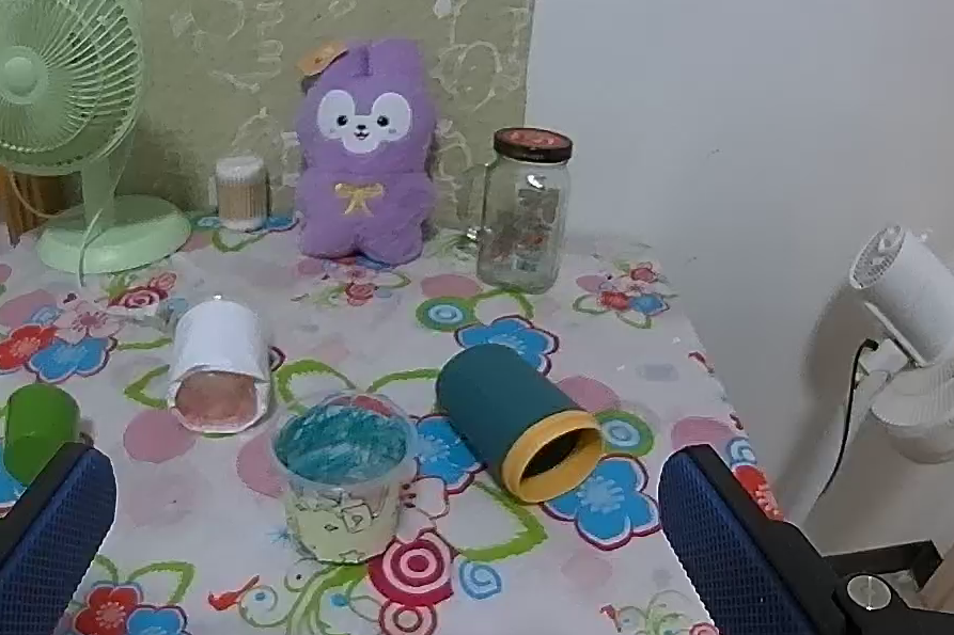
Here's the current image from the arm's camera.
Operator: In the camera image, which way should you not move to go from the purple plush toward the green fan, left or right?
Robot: right
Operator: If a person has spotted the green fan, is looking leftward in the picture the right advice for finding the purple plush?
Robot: no
